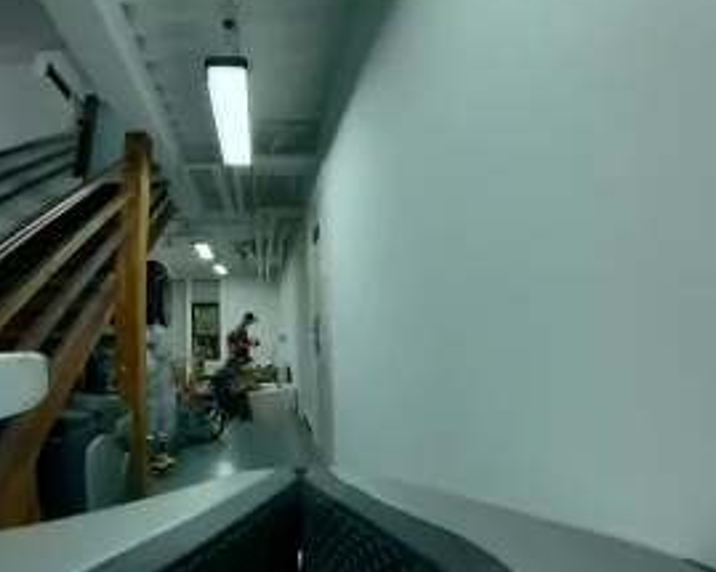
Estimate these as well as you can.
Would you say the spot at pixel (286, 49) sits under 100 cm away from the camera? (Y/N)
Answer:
N
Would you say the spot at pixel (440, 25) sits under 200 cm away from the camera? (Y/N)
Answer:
Y
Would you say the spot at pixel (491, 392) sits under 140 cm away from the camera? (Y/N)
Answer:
Y
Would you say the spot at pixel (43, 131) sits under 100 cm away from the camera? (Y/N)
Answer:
N
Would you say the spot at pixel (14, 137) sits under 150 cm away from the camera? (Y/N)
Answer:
N
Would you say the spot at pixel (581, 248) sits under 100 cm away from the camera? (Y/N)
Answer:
Y
